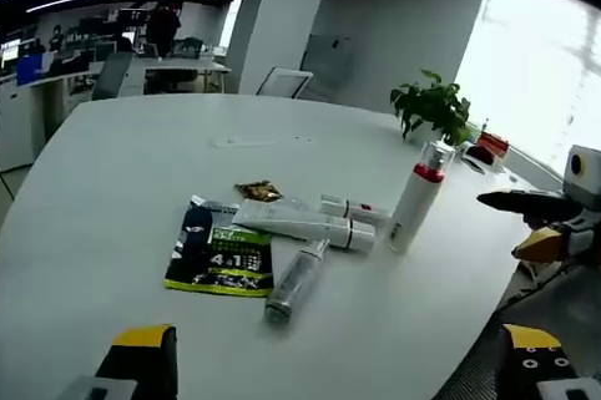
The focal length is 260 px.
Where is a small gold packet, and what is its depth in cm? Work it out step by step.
Location: (258, 192)
Edges: (238, 191), (278, 191)
Apparent span = 278 - 238 = 40 px
Physical span ≈ 6.6 cm
Depth = focal length * physical span / apparent span = 260 * 6.6 / 40 = 42.9 cm
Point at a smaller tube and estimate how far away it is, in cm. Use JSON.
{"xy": [354, 208], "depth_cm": 40.0}
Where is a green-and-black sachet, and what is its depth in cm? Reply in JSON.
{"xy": [222, 252], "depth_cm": 28.1}
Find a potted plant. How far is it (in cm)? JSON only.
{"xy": [434, 109], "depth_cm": 97.1}
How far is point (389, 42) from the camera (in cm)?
262.6
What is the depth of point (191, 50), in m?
2.798
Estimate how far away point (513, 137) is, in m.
2.028
